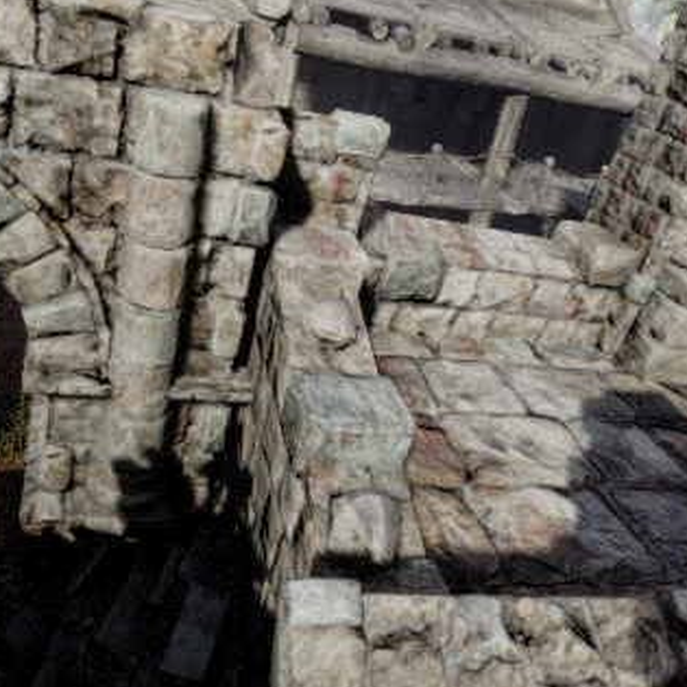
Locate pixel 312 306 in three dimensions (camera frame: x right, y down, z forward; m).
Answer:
(-0.26, -0.28, 5.42)

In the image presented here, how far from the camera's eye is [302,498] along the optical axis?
14.7 ft

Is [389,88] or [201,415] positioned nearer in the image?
[201,415]

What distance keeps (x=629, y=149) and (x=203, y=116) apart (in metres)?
5.55

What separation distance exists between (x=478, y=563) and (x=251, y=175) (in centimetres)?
314

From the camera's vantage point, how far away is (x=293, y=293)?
547 centimetres

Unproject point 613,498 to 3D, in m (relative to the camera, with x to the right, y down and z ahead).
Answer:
(2.19, 1.28, 5.88)

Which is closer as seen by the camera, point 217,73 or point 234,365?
point 217,73

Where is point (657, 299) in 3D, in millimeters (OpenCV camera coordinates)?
(3358, -456, 7915)

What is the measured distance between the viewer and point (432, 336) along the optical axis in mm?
7682

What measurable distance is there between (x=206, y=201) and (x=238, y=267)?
0.60 m

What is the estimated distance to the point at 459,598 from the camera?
308cm

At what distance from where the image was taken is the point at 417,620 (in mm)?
2983

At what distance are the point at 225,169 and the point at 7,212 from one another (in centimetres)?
154

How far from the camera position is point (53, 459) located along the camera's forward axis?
19.0 ft

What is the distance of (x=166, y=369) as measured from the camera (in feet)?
18.1

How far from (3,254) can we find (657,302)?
6.57 meters

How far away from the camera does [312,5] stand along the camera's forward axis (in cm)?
1104

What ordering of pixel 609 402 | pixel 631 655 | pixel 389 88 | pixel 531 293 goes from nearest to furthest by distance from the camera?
pixel 631 655, pixel 609 402, pixel 531 293, pixel 389 88

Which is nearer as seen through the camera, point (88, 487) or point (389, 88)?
point (88, 487)

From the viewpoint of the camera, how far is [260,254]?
5.98 meters

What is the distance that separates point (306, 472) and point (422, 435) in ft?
5.80

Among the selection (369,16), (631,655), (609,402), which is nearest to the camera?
(631,655)
